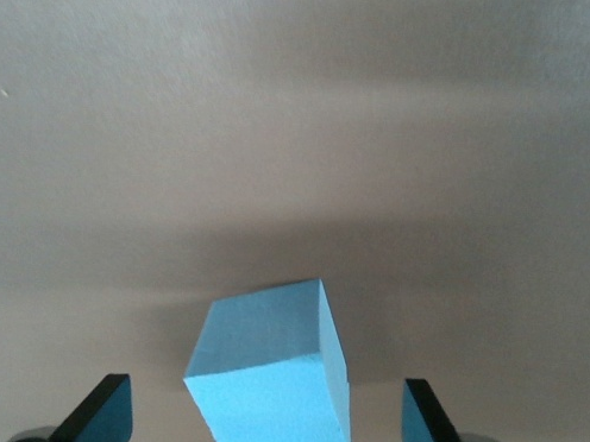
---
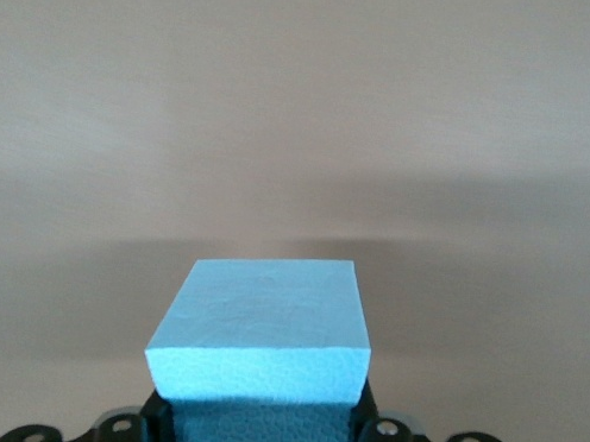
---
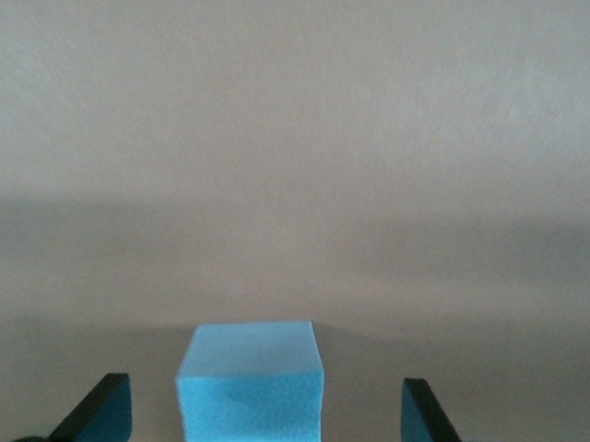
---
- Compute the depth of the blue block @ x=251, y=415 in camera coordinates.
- 17.9cm.
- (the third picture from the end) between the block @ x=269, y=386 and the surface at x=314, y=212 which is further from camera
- The surface at x=314, y=212.
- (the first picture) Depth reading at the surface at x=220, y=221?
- 22.5cm.
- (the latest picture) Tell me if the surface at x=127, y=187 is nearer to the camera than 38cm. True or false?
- True.
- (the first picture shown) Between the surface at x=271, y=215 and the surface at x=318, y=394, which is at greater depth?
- The surface at x=271, y=215.
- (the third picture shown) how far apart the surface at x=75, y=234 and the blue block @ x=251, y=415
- 12.1cm.
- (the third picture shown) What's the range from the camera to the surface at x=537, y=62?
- 22.2cm.
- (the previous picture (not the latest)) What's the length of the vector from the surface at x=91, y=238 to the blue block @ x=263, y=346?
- 19.2cm.
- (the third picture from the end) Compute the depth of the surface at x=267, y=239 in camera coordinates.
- 22.8cm.
